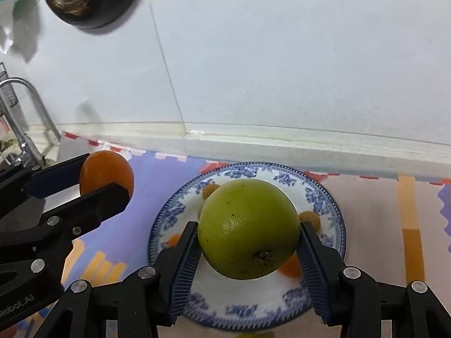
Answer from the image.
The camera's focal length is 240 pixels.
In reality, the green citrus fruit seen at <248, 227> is 4.4 cm wide.
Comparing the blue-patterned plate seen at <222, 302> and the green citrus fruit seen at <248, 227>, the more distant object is the blue-patterned plate.
